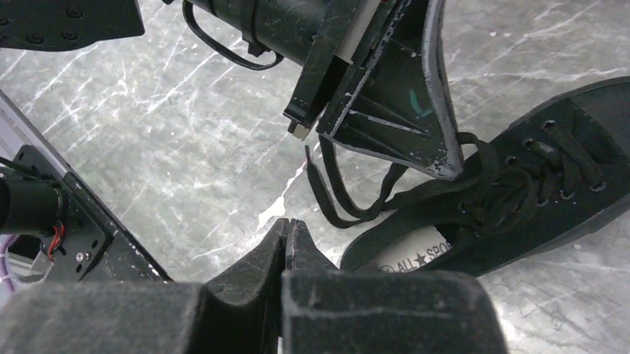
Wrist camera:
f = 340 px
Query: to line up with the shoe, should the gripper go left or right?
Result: right
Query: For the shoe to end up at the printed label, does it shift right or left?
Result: left
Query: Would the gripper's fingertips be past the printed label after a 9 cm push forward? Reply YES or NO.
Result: YES
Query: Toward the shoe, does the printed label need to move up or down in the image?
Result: up
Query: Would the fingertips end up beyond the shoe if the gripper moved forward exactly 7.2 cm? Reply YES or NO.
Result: YES
